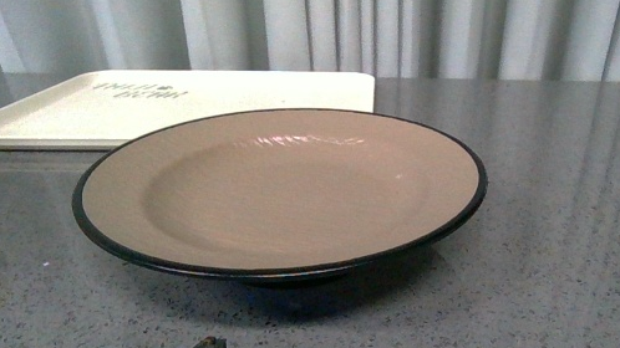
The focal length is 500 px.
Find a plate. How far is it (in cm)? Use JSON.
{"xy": [268, 195], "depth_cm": 31.5}
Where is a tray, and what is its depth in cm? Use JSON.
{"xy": [105, 108], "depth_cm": 54.6}
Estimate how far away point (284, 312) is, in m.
0.246
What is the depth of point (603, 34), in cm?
66.2
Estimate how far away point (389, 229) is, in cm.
27.0
